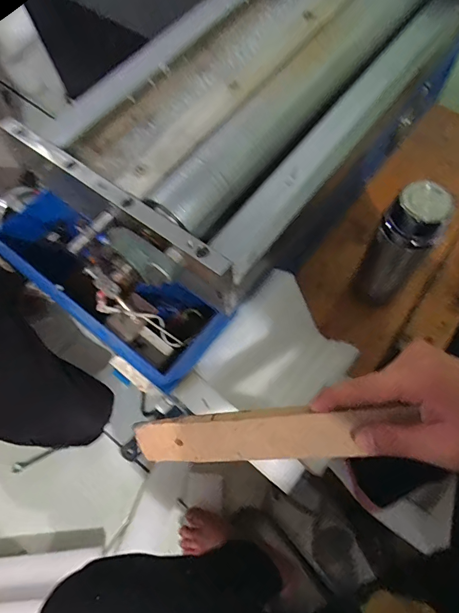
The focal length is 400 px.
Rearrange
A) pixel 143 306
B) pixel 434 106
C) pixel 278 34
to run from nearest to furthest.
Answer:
pixel 143 306, pixel 278 34, pixel 434 106

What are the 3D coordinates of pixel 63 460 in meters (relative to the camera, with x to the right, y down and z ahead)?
(-0.390, 0.359, 0.969)

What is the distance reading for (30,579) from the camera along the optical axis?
0.843 meters

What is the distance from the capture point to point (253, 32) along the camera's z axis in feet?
2.026

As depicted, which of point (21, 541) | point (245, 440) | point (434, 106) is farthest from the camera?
point (21, 541)

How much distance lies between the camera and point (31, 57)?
1.290 metres

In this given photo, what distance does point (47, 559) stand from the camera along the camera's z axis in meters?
0.868

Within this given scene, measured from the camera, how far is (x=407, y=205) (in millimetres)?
467

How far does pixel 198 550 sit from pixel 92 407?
0.363 meters

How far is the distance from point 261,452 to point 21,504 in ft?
2.775

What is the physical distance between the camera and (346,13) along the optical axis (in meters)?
0.533

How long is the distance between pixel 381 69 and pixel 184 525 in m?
0.920

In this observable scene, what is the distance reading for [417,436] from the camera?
282 mm

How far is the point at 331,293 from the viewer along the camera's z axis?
27.17 inches

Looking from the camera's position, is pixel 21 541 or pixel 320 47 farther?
pixel 21 541

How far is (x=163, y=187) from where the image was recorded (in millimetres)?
434

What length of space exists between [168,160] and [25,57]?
4.013 ft

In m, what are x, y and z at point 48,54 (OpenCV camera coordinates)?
(-0.604, -0.838, 1.274)

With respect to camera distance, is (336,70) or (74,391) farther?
(74,391)

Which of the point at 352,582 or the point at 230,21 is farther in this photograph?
the point at 352,582

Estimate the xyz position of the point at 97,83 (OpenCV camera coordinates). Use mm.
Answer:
(-226, -384, 661)

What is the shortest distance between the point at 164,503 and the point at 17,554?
1.052 feet

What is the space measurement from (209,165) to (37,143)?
0.688ft
